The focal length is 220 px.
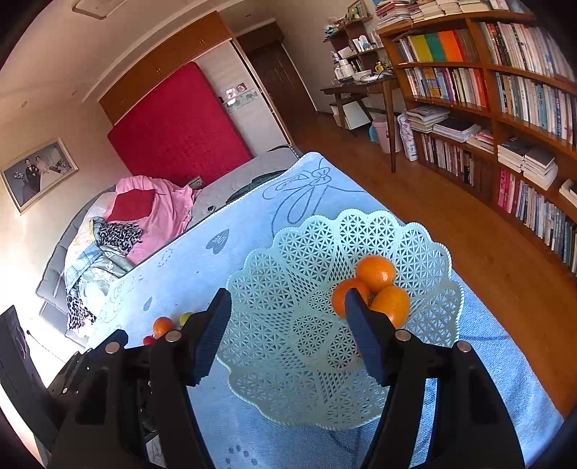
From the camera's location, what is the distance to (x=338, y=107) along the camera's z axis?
91.21 inches

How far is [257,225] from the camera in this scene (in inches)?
15.99

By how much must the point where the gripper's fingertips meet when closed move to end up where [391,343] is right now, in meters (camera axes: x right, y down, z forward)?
(0.039, 0.004, -0.059)

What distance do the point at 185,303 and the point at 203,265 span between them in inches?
3.42

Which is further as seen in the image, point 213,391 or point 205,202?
point 205,202

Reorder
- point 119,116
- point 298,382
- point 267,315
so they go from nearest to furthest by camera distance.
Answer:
point 298,382 < point 267,315 < point 119,116

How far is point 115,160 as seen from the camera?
2.475 m

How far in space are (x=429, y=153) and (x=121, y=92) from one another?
4191mm

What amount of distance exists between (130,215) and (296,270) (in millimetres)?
1794

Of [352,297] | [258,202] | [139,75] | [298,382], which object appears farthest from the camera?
[139,75]

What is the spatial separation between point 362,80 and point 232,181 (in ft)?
4.687

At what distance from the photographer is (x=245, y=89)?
272.9 cm

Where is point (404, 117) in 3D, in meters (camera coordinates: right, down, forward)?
(0.910, -0.918, 1.352)

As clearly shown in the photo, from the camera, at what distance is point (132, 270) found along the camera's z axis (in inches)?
23.68

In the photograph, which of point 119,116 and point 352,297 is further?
point 119,116

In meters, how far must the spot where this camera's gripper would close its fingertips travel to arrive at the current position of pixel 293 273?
0.127

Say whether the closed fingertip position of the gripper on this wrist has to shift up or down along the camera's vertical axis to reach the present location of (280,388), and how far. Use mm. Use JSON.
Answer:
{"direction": "down", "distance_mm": 85}

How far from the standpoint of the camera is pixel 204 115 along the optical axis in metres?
2.514

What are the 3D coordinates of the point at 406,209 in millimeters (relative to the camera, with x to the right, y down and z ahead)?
(757, -172, 1243)

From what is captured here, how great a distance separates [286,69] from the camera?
13.736 feet

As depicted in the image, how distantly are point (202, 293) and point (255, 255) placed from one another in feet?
0.535

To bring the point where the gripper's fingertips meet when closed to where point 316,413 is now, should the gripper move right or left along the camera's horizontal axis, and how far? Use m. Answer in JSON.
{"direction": "right", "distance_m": 0.019}

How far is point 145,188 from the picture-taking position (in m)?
1.795

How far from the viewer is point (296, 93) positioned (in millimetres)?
4520

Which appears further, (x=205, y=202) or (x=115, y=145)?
(x=115, y=145)

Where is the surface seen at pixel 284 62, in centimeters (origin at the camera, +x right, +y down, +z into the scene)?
(-3.4, -415.0, 408.5)

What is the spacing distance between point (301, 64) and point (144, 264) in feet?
15.915
